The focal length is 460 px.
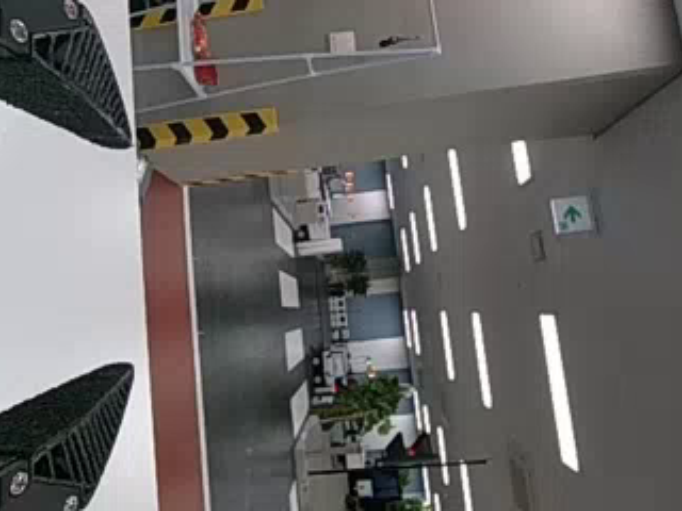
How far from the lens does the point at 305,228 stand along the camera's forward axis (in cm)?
873.7

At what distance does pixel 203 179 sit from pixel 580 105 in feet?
7.267

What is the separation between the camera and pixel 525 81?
7.206 ft

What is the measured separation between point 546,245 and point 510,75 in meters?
2.107

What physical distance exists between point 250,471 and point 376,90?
11.202ft

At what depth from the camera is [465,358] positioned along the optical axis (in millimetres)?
7658

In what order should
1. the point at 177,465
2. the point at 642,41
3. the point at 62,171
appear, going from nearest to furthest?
1. the point at 62,171
2. the point at 642,41
3. the point at 177,465

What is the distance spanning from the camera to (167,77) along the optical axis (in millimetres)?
2227

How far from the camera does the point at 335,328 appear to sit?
893.2 centimetres

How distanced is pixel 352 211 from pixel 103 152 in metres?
8.845

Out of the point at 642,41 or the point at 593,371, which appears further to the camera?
the point at 593,371

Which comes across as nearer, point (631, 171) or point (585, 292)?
point (631, 171)

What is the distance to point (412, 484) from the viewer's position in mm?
9343

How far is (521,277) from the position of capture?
4632 millimetres

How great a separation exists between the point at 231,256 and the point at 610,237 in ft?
9.960

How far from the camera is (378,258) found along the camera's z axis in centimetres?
906.9

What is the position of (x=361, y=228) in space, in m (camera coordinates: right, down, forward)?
(0.382, -0.530, 9.236)

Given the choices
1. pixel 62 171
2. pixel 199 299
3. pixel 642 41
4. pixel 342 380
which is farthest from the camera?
pixel 342 380

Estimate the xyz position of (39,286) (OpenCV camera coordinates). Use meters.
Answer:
(-0.285, 0.029, 0.416)

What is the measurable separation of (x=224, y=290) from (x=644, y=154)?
3.106m

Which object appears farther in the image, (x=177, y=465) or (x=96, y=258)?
(x=177, y=465)

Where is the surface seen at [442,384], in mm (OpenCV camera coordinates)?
(1780, 2290, 8346)

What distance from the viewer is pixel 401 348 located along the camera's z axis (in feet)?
28.974
